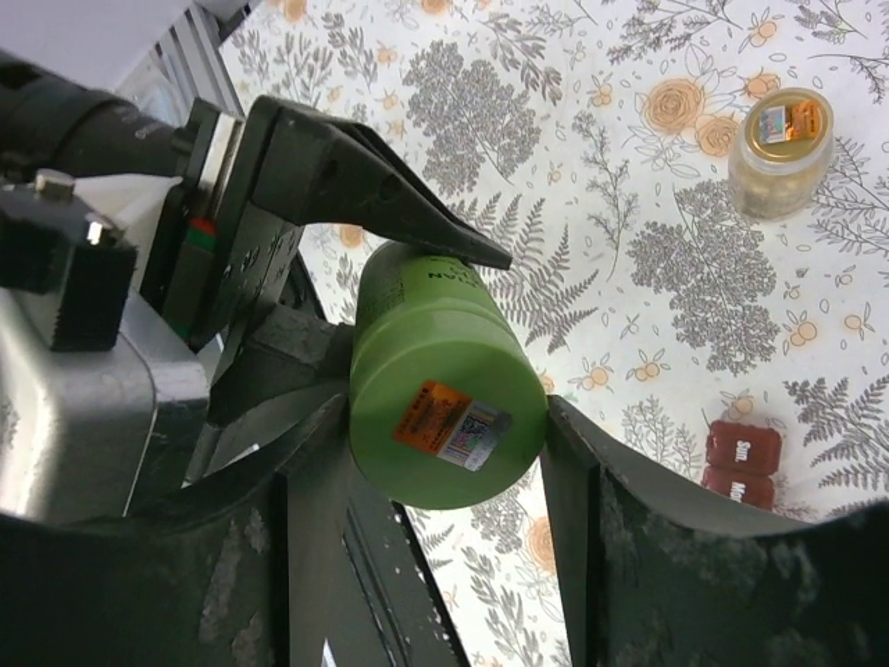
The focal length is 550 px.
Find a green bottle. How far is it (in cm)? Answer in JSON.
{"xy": [446, 395], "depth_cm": 12.8}
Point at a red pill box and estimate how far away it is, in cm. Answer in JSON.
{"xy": [739, 448], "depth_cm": 33.0}
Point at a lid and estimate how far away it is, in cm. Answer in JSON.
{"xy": [788, 125], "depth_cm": 26.6}
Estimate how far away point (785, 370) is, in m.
0.342
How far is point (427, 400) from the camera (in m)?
0.128
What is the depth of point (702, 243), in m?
0.369
